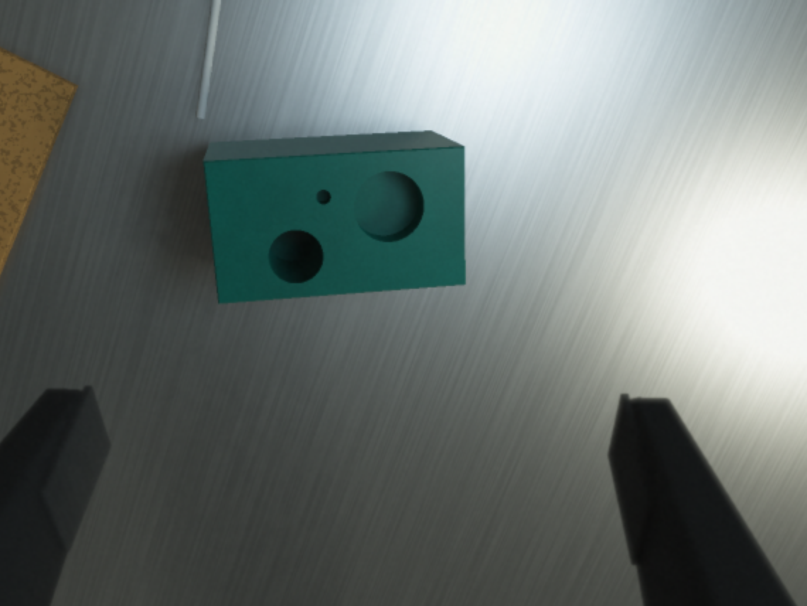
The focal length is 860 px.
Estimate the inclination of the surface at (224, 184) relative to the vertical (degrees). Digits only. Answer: 90
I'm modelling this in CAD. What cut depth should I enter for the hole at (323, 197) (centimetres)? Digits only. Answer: 0.7
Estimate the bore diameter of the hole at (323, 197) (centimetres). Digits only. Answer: 0.5
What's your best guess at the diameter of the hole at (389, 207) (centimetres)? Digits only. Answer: 2.5
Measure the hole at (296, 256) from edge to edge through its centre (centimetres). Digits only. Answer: 1.9
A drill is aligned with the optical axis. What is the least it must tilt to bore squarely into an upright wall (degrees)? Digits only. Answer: 71
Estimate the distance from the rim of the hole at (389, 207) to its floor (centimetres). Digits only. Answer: 1.1
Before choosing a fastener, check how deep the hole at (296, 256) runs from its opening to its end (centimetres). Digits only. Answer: 3.3
